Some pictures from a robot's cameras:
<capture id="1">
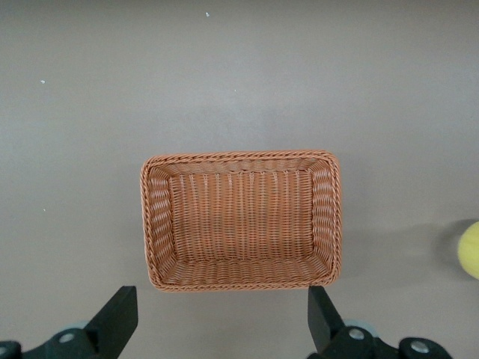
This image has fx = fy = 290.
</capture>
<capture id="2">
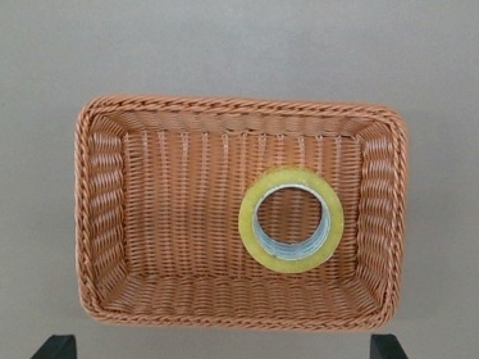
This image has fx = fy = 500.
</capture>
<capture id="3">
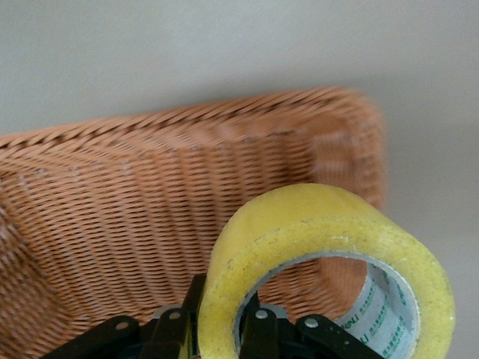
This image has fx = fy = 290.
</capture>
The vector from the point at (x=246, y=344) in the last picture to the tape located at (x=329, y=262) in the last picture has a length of 19.4 cm.
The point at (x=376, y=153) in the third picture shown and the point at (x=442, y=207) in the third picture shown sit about 15.3 cm from each other.
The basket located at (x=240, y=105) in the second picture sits 50.5 cm from the camera.
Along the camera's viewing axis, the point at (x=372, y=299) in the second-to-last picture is 54.6 cm out.
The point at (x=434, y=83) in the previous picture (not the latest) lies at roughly 55.5 cm from the camera.
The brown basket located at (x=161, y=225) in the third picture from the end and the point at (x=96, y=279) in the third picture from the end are 19.3 cm apart.
